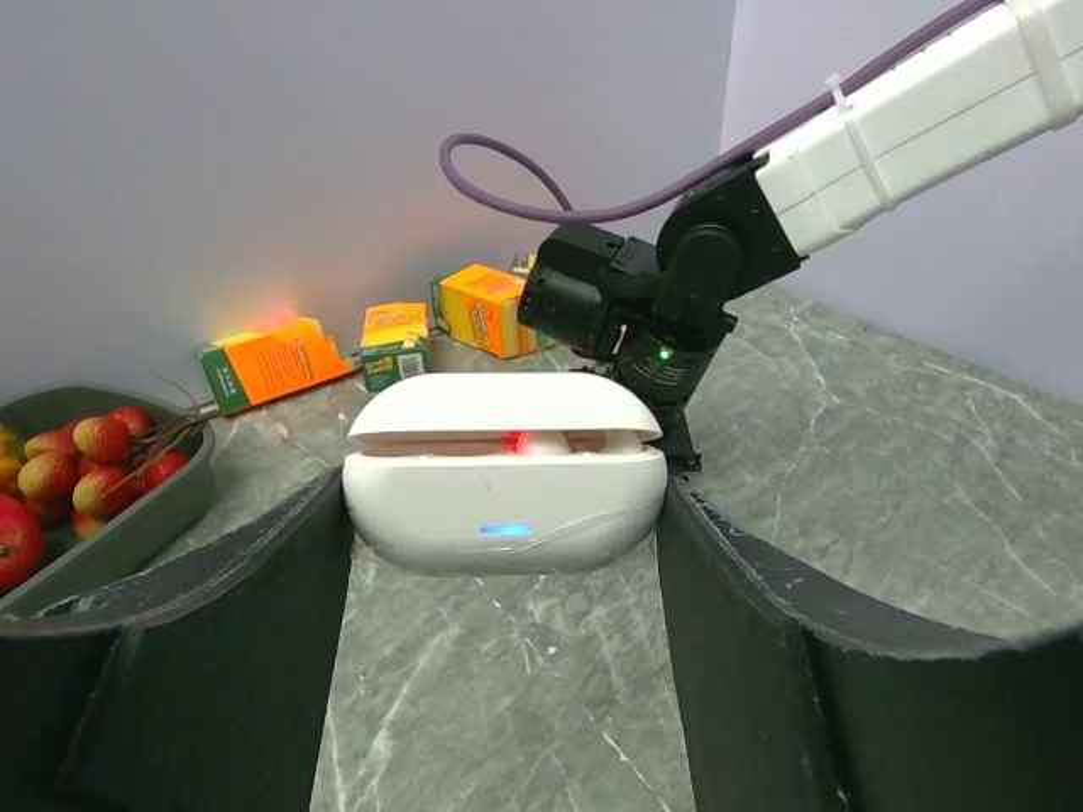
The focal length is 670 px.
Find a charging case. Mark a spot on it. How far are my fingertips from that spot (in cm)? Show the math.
Where the fingertips would meet: at (513, 489), depth ~ 14.9 cm
Charging case: at (483, 472), depth ~ 12.9 cm
Ahead = object depth - fingertip depth = 12.9 - 14.9 = -2.0 cm
Right of the fingertips ~ -0.5 cm
Down from the fingertips ~ -0.6 cm
Straight-line distance = sqrt(ahead**2 + right**2 + down**2) = sqrt((-2.0)**2 + (-0.5)**2 + (-0.6)**2) = 2.1 cm
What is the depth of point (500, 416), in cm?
13.4
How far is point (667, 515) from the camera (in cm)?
13.2
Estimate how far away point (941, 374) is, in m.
0.711
